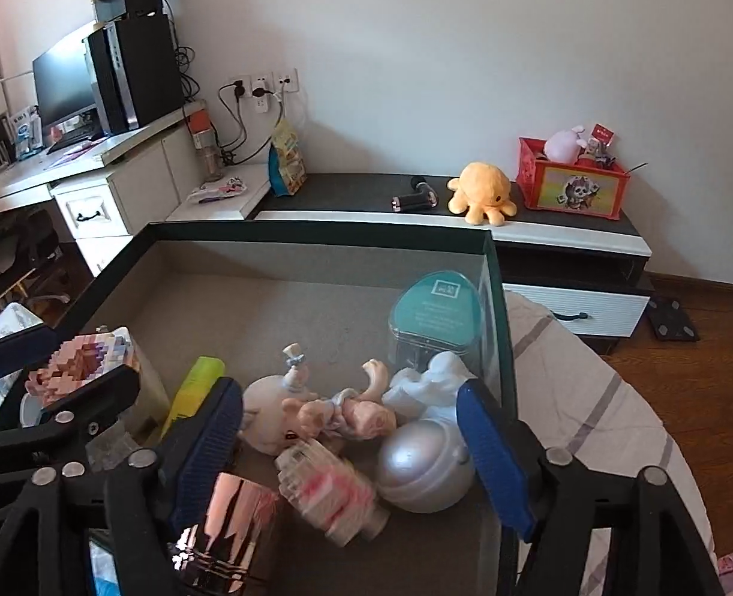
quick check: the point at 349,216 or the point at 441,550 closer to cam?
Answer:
point at 441,550
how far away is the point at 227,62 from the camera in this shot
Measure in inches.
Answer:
39.6
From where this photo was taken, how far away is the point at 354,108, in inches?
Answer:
42.5
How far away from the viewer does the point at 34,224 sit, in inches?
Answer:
44.0
